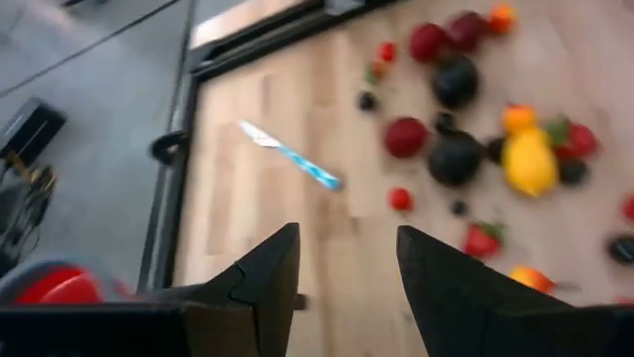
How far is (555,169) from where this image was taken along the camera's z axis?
0.289 m

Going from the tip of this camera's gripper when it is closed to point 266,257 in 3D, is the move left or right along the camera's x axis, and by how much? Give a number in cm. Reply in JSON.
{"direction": "left", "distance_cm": 2.3}

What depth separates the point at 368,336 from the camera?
12.61 inches

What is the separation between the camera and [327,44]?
1.659ft

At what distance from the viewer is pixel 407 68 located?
424 millimetres

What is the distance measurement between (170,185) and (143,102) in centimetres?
217.8

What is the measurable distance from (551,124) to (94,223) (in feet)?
7.890

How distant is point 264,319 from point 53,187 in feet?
10.078

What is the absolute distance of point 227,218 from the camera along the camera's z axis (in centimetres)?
45.6

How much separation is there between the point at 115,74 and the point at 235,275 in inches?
127.61

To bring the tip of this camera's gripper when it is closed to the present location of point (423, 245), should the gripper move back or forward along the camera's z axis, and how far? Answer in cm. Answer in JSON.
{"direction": "back", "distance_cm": 2.3}

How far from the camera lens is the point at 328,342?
0.334 meters

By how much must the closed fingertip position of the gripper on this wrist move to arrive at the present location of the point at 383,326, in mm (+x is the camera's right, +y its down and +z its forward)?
(54, 125, 209)

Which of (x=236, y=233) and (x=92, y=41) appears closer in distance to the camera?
(x=236, y=233)

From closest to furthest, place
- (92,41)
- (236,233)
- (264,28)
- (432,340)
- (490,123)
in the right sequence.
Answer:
(432,340), (490,123), (236,233), (264,28), (92,41)

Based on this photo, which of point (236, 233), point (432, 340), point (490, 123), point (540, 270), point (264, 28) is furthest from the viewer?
point (264, 28)

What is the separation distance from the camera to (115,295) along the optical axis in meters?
0.187

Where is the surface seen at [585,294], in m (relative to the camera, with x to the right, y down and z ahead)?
(0.221, 0.093, 0.263)

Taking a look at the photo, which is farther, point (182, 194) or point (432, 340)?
point (182, 194)

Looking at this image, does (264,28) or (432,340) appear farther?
(264,28)

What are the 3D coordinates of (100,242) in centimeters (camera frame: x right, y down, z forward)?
(-132.4, 36.6, 192.0)

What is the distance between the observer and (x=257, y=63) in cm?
56.1

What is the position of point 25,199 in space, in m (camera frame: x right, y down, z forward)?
(-2.227, 0.136, 2.400)

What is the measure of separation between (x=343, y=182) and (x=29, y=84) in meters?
4.393

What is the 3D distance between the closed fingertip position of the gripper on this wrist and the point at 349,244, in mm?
263

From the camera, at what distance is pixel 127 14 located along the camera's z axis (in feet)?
9.804

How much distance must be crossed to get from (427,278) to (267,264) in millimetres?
41
